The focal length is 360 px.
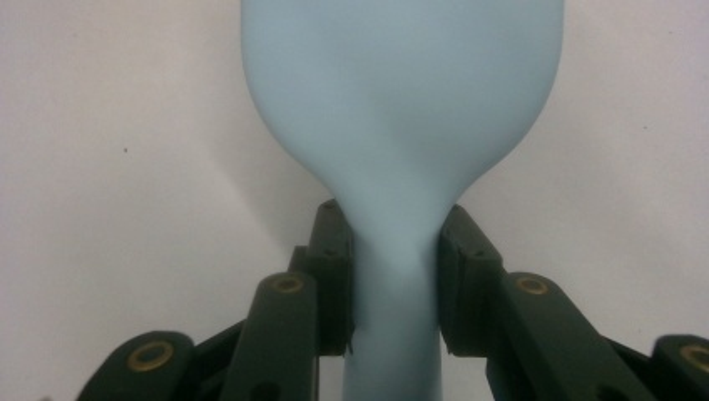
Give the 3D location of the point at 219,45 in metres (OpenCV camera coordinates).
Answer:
(-0.060, -0.070, 0.163)

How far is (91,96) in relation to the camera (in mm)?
158

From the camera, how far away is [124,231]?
15.0 cm

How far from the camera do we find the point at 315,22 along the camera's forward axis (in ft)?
0.244

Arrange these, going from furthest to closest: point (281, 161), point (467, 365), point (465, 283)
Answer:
point (281, 161), point (467, 365), point (465, 283)

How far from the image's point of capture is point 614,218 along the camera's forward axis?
0.503ft

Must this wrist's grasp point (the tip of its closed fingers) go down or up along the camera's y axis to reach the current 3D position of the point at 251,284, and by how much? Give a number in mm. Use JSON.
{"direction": "down", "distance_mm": 28}

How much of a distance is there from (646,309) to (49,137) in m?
0.260

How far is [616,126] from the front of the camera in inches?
6.32

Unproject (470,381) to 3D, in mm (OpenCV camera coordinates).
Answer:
(44, 69, 137)

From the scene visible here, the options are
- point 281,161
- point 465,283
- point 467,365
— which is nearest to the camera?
point 465,283

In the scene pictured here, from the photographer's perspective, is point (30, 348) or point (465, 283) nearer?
point (465, 283)

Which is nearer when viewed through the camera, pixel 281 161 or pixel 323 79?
pixel 323 79

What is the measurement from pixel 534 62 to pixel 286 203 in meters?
0.105

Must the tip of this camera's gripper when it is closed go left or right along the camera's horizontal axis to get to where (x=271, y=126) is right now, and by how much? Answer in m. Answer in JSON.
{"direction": "left", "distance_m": 0.028}

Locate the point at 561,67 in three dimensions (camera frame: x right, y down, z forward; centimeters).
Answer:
(9.4, -6.1, 16.5)

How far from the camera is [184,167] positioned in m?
0.154

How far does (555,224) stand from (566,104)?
0.055m

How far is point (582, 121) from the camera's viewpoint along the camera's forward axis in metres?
0.161

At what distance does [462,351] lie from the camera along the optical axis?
0.079m

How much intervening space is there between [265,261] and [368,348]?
0.076m

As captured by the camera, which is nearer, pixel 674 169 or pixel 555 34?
pixel 555 34

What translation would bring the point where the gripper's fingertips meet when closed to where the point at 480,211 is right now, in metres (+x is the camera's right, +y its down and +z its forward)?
(0.045, -0.002, 0.041)

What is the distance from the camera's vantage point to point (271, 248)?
0.150m

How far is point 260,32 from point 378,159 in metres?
0.037

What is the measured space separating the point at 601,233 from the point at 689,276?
0.039m

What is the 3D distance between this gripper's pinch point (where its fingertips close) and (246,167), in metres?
0.072
